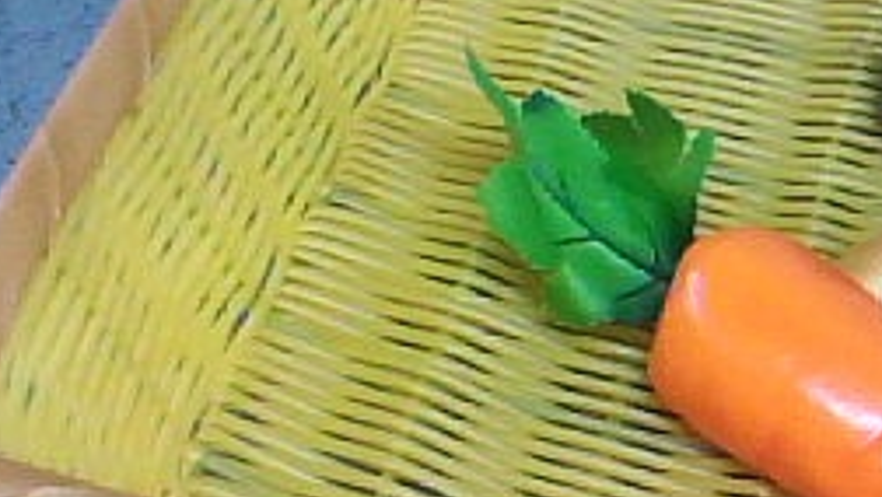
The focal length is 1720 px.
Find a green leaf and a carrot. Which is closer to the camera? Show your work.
Green leaf: at (593, 201), depth ≈ 34.5 cm
Carrot: at (785, 362), depth ≈ 31.3 cm
Depths: 31.3 < 34.5
Answer: carrot
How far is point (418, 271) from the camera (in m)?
0.365
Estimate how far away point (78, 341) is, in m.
0.288
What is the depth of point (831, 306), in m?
0.320
